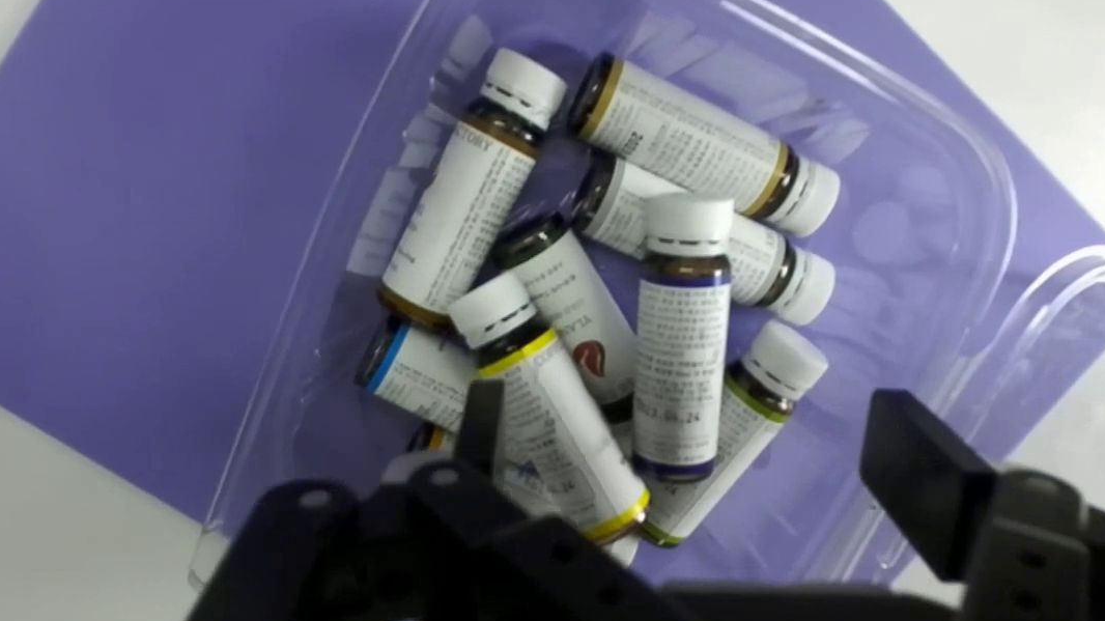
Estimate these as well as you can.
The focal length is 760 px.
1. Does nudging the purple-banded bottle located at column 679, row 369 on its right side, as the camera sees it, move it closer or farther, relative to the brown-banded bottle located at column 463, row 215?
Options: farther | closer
closer
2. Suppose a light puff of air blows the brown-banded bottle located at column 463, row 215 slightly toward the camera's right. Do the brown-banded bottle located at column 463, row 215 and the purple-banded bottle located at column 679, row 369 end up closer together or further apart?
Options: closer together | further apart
closer together
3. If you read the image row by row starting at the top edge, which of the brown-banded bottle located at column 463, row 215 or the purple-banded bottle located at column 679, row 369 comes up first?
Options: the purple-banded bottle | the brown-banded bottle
the brown-banded bottle
